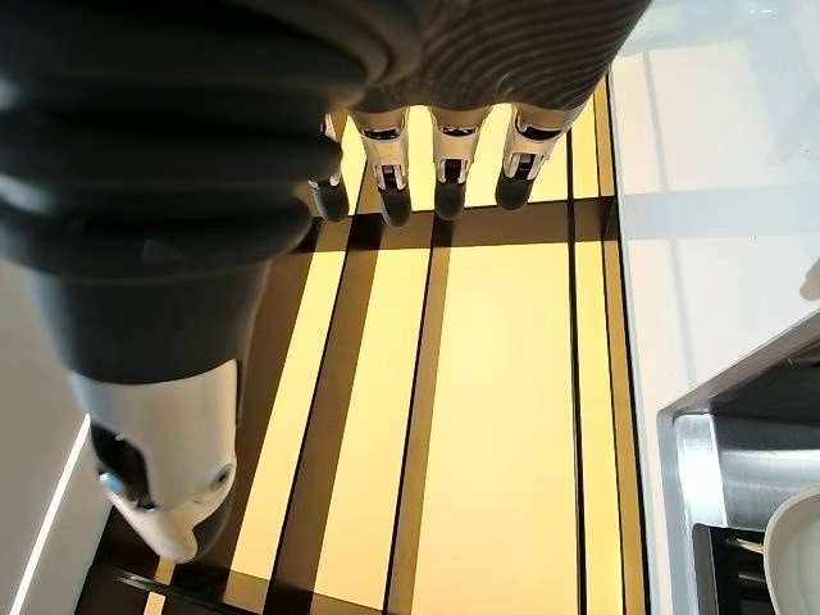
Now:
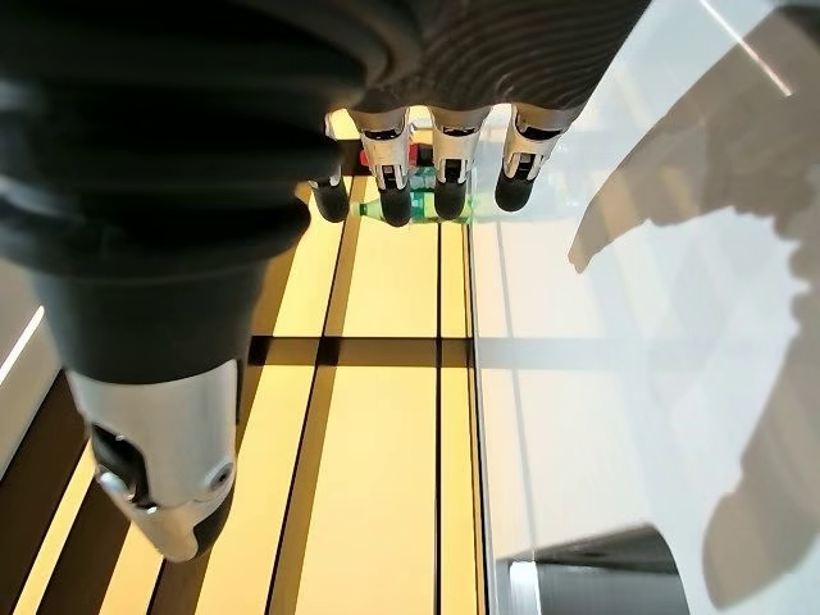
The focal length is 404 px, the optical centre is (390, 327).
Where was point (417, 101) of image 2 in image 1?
on the gripper
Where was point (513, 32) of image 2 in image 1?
on the gripper
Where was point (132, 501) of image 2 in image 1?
on the gripper
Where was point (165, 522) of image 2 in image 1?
on the gripper
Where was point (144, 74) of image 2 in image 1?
on the gripper
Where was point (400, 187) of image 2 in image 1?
on the gripper
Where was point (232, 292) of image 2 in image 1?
on the gripper
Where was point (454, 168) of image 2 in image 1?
on the gripper
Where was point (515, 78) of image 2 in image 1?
on the gripper
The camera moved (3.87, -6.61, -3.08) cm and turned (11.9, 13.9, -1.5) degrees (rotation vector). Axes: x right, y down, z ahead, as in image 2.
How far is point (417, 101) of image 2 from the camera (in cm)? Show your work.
Same point in image 1: it moves with the camera, so can't triangulate
Estimated depth: about 9.0 cm
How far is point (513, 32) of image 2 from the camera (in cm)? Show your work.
Same point in image 1: it moves with the camera, so can't triangulate
Estimated depth: about 6.9 cm
